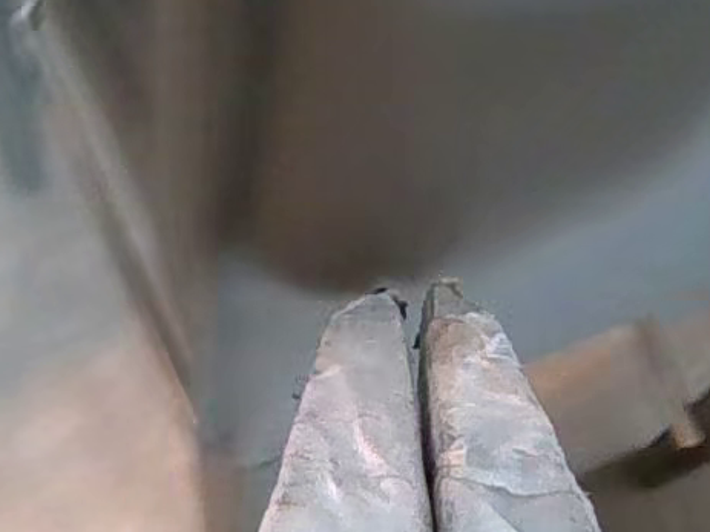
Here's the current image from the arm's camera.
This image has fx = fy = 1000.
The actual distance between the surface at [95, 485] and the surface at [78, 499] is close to 1.6 centimetres.
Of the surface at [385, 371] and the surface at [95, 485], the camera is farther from the surface at [95, 485].
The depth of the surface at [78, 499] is 72.8 centimetres.
